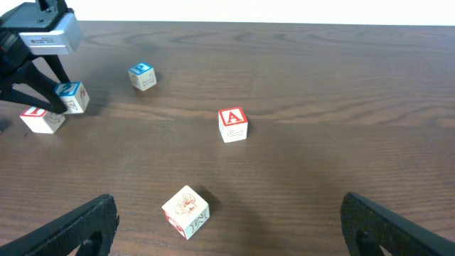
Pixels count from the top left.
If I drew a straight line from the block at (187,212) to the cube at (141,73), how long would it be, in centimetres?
23.7 centimetres
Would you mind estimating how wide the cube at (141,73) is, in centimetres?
4.0 centimetres
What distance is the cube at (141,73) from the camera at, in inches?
13.8 inches
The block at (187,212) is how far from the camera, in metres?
0.201 metres
